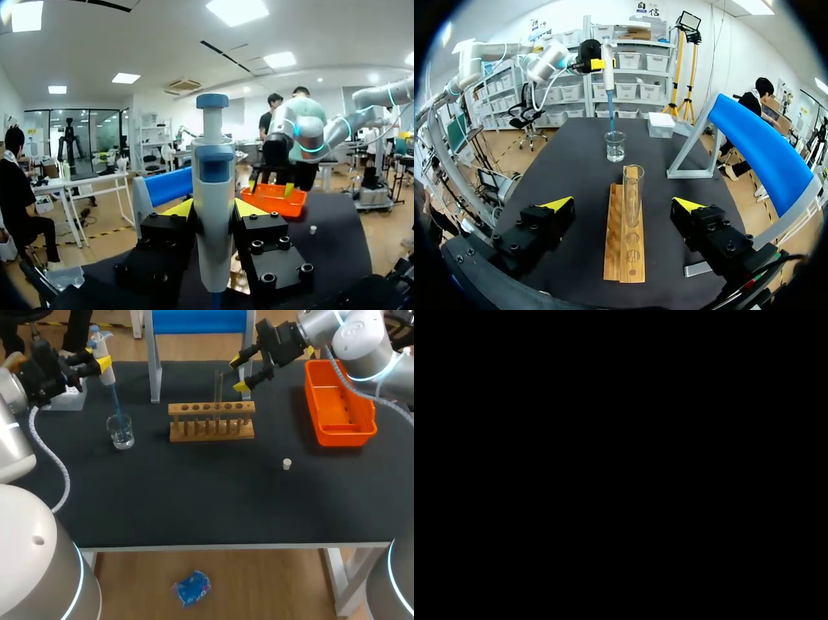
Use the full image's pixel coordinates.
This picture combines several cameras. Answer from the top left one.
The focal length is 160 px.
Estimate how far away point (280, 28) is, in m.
1.776
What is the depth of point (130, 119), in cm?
456.3
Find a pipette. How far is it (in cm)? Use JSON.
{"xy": [212, 192], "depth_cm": 8.7}
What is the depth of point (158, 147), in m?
4.908
